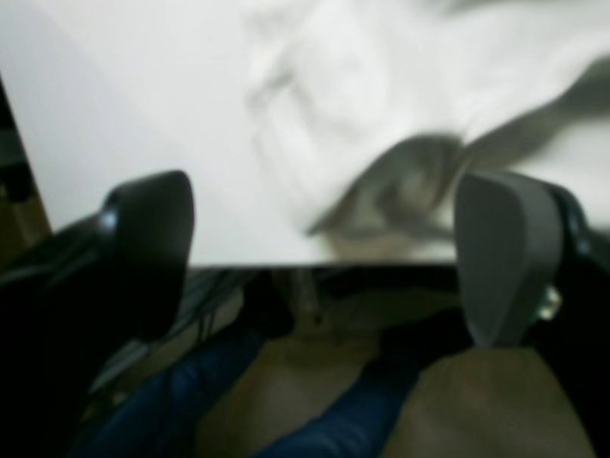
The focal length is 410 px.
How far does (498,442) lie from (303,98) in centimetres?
111.3

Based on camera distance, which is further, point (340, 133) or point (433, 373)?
point (433, 373)

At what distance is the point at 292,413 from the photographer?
50.85 inches

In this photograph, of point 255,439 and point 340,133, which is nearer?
point 340,133

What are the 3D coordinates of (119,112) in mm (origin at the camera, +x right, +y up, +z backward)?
(-102, 65, -231)

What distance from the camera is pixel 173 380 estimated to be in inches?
30.54

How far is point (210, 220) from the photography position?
22.1 centimetres

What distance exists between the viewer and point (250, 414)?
54.43 inches

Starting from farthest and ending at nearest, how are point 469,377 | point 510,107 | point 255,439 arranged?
1. point 255,439
2. point 469,377
3. point 510,107

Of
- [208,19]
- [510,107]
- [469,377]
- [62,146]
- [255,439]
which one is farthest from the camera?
[255,439]

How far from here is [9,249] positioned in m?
1.732

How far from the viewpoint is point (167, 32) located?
201 mm

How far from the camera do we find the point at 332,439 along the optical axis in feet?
2.062

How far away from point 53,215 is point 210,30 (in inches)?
7.03

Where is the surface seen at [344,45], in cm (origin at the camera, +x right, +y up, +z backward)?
(1.6, 7.4, -16.3)

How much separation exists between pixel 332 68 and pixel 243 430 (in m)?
1.481

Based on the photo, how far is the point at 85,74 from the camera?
0.235m

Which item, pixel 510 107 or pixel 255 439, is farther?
pixel 255 439

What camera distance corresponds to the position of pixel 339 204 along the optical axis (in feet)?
0.599

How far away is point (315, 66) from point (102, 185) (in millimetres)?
157

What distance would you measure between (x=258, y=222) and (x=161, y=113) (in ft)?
0.253

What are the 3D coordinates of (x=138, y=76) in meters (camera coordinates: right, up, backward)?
(-0.086, 0.080, -0.217)

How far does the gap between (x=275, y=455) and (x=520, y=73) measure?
1.977ft
